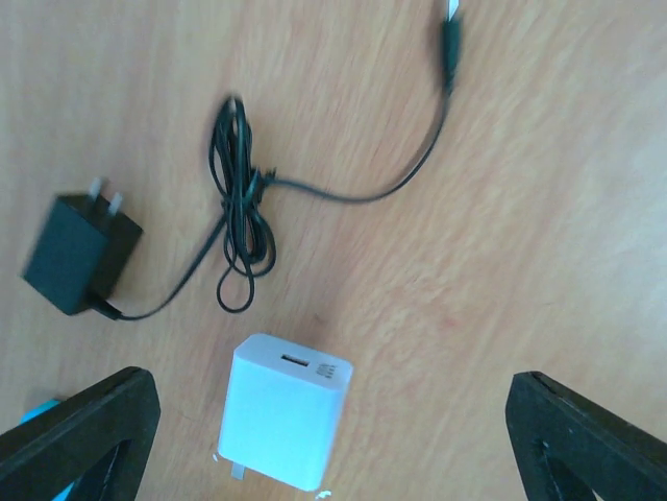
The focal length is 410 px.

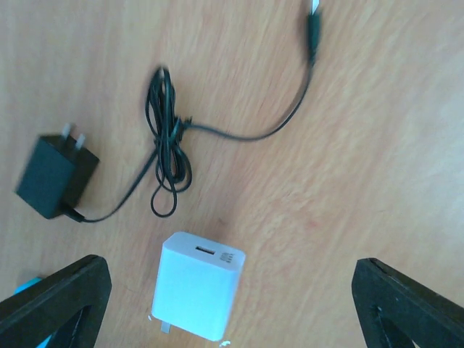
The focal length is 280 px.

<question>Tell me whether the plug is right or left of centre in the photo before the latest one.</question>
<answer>left</answer>
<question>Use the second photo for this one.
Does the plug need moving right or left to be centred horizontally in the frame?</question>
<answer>right</answer>
